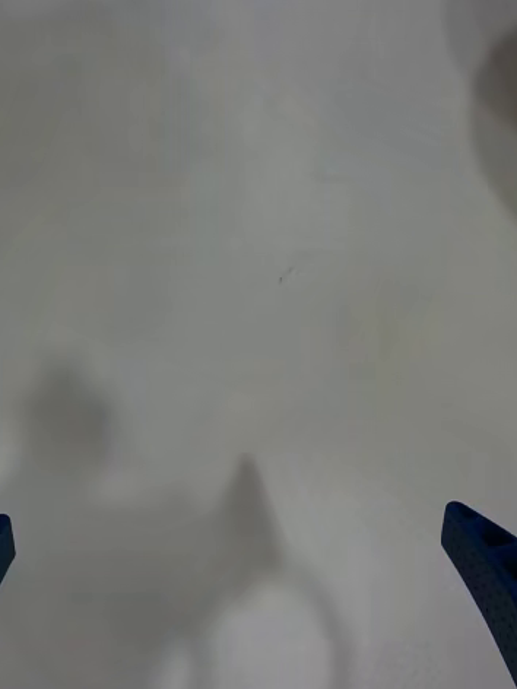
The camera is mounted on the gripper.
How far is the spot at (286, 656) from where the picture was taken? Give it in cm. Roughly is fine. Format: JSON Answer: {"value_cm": 30}
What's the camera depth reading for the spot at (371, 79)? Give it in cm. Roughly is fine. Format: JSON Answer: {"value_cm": 41}
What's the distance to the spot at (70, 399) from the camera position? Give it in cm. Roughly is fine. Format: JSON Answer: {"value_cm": 32}
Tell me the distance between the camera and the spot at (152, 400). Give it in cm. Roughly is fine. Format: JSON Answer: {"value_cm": 33}
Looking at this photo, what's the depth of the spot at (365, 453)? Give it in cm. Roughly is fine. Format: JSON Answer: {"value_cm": 33}
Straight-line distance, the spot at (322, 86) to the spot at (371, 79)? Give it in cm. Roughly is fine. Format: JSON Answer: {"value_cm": 4}
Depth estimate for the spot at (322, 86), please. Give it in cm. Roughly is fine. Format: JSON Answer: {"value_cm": 40}
